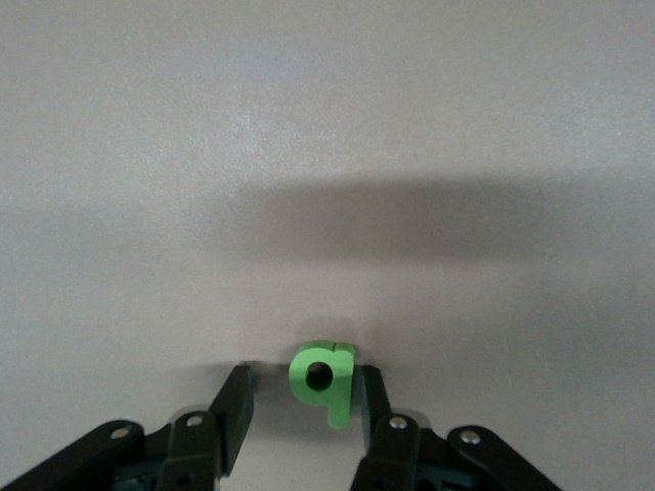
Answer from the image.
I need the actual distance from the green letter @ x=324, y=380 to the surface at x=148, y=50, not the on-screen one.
Looks like 13.9 centimeters.
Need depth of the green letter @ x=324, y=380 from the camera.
Roughly 15.7 centimeters from the viewpoint.
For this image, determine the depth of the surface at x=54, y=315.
Estimated at 15.9 centimeters.
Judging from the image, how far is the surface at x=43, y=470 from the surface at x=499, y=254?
Around 14.8 centimeters.
